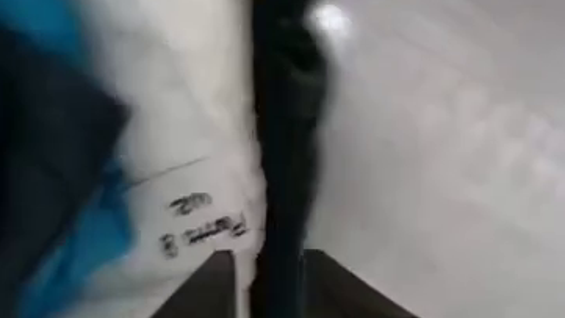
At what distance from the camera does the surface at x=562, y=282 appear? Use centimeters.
25.0 centimeters
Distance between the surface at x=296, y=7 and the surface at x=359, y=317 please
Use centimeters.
18.5 centimeters
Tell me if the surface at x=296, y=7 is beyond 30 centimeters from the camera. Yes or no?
No
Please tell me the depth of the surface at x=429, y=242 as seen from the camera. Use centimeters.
25.0 centimeters
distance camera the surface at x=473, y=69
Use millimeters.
249 millimeters
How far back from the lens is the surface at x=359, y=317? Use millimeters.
76 millimeters
